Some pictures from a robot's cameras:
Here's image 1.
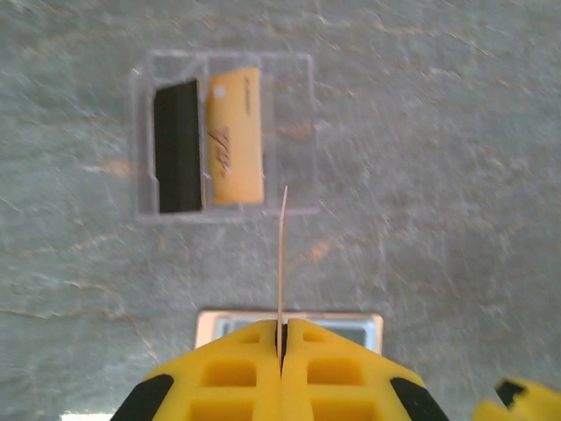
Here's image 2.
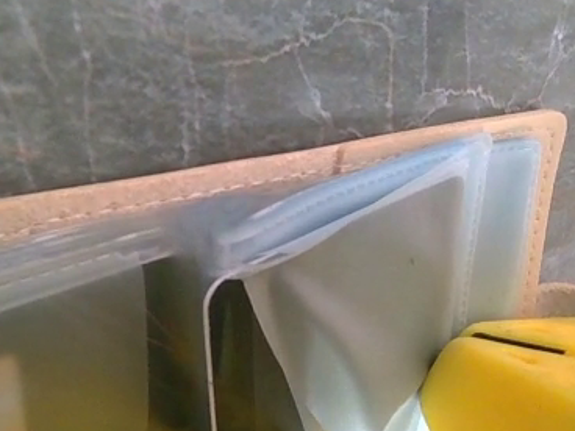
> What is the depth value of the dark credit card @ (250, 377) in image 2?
8 cm
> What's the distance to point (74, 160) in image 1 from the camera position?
23 cm
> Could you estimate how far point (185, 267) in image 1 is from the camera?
25 cm
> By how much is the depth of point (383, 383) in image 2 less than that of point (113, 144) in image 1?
13 cm
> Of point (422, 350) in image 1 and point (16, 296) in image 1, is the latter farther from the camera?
nope
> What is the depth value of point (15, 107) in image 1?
22 cm
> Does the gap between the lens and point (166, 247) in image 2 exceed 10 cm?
nope
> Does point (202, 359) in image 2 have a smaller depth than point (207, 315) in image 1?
yep
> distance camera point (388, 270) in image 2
10 cm
